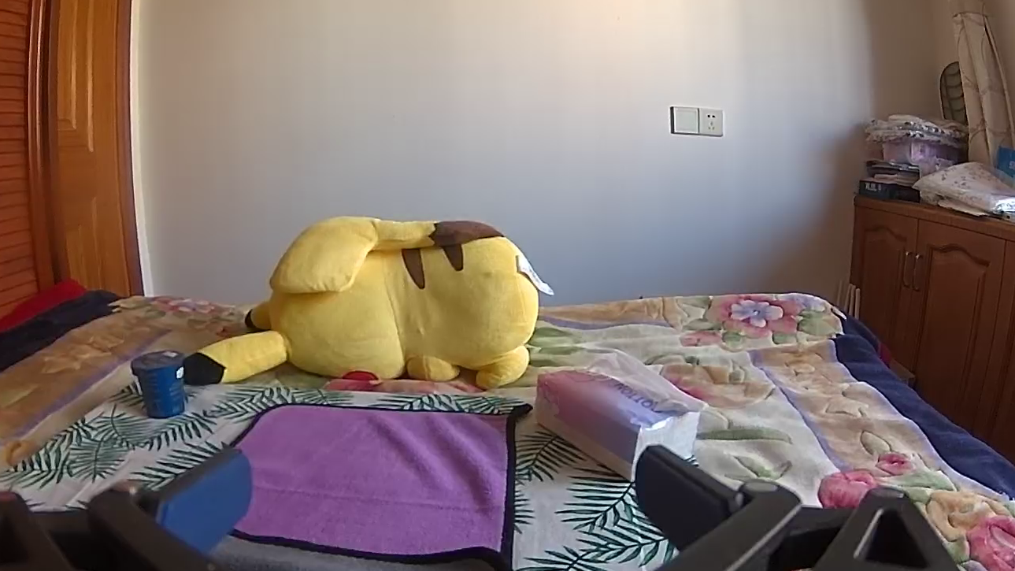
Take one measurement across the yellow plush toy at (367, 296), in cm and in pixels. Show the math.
True size ≈ 21.4 cm
Edges: (367, 371), (369, 218)
Apparent size = √((369 - 367)² + (371 - 218)²) = 153 px
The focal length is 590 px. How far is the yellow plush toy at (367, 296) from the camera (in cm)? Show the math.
Distance = focal length × true size / apparent size = 590 × 21.4 / 153 = 82.5 cm
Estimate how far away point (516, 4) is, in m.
1.606
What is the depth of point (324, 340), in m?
0.774
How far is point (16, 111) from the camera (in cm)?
81.0
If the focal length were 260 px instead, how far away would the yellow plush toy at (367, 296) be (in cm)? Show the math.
Distance = focal length × true size / apparent size = 260 × 21.4 / 153 = 36.4 cm
